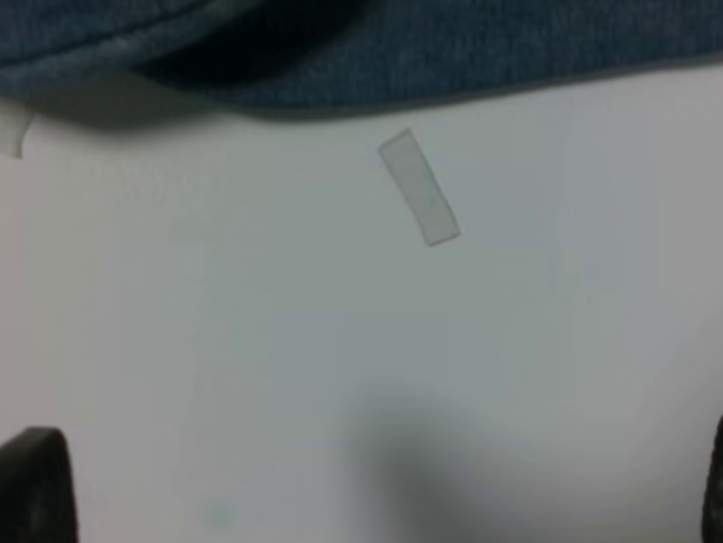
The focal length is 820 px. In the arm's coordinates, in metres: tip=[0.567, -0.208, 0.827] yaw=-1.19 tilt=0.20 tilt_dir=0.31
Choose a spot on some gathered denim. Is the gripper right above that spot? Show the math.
Gathered denim: pixel (276, 25)
Where the gripper would land: (371, 320)
Offset right in the image ≈ -0.021 m
Offset up in the image ≈ 0.073 m
Image right, in the arm's axes = (cos(yaw), sin(yaw)) = (cos(-1.19), sin(-1.19)) = (0.372, -0.928)
Image up, in the arm's axes = (-sin(yaw), cos(yaw)) = (0.928, 0.372)
Move = offset right × image right + offset up × image up = -0.021 × (0.372, -0.928) + 0.073 × (0.928, 0.372) = (0.060, 0.047) m
Target = tip + move = (0.567, -0.208) + (0.060, 0.047) = (0.627, -0.161) m
Length of the move = √(0.060² + 0.047²) = 0.076 m
Lined up (within 0.02 m)? 0.076 ≥ 0.02, so no
